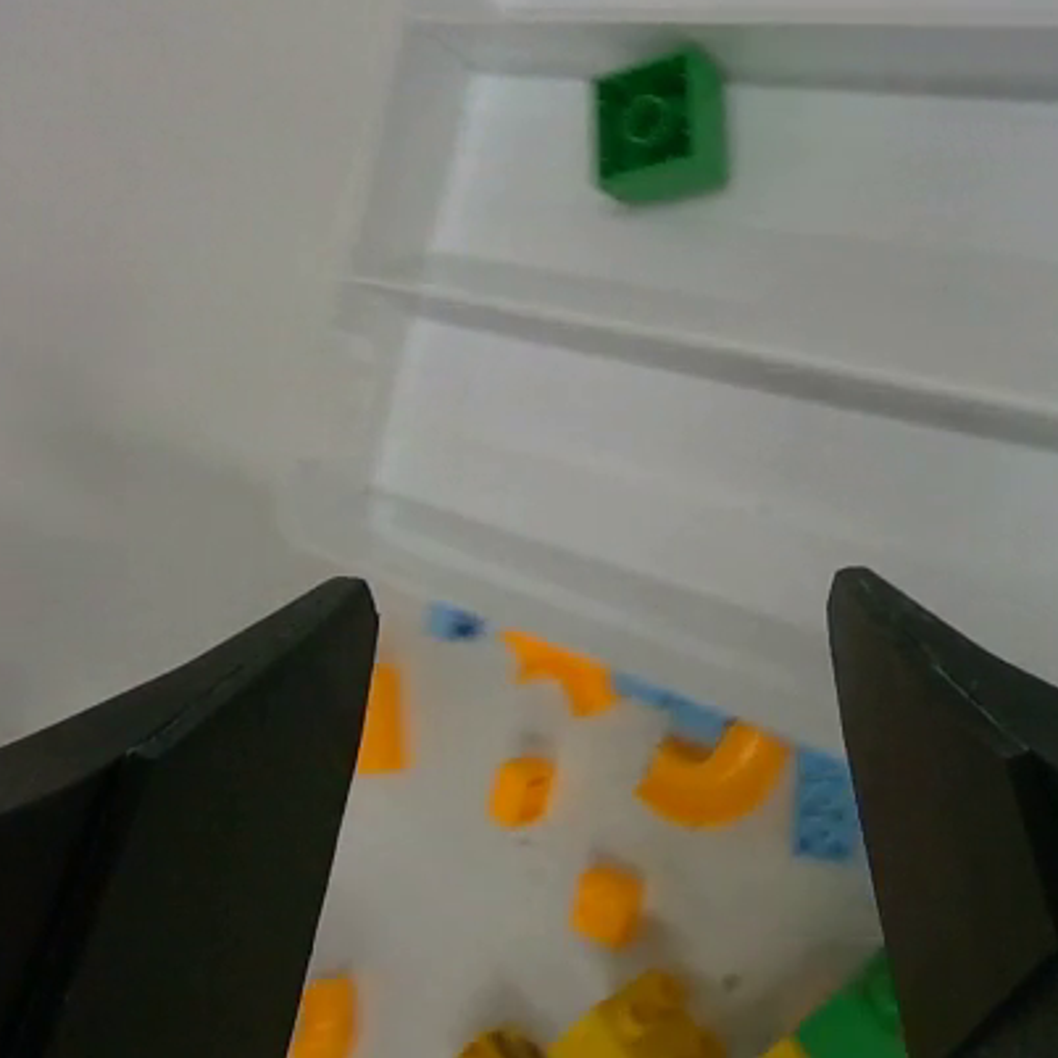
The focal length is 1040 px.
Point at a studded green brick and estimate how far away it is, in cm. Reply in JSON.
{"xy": [664, 103], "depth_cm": 28.7}
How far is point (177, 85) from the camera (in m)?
0.457
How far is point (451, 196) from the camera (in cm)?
35.8
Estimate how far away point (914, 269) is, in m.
0.265
